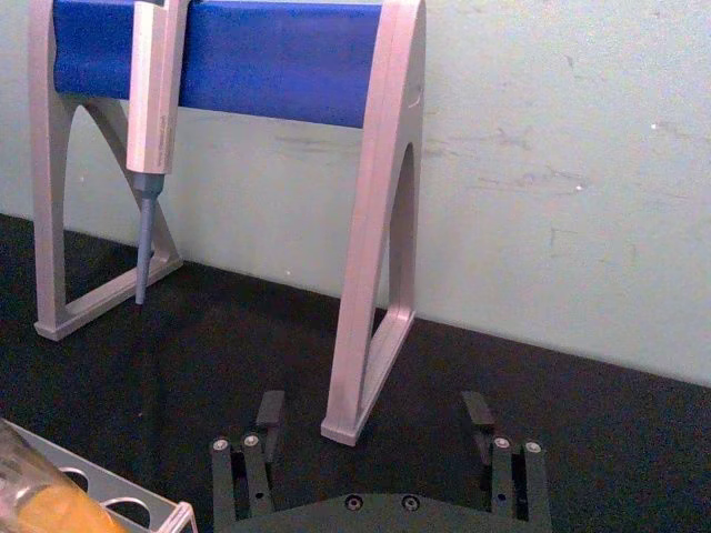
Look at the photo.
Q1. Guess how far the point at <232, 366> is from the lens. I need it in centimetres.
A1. 36.2 centimetres

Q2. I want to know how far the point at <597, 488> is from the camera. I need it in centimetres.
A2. 27.8 centimetres

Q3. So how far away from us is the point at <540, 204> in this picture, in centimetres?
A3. 36.0 centimetres

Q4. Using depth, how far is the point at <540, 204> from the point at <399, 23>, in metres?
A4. 0.200 metres

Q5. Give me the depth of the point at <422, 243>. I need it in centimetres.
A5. 41.1 centimetres

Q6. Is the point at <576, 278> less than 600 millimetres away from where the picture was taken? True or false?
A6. True

